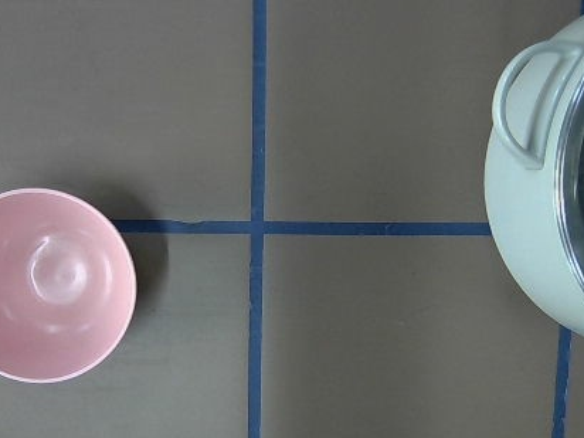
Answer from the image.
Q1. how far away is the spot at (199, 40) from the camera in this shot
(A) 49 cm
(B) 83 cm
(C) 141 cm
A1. (A)

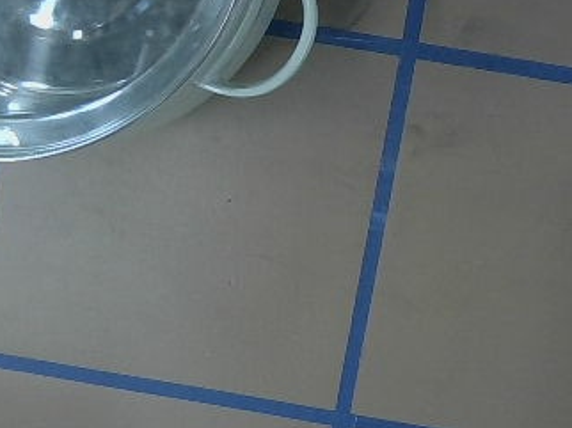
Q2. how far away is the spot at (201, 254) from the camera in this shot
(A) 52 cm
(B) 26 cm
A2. (A)

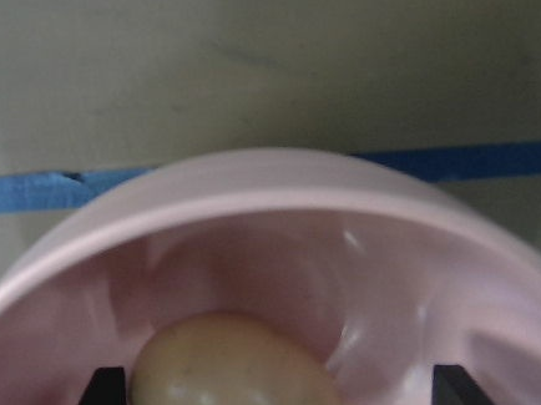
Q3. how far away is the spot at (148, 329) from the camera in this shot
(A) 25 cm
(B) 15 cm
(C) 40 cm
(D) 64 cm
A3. (B)

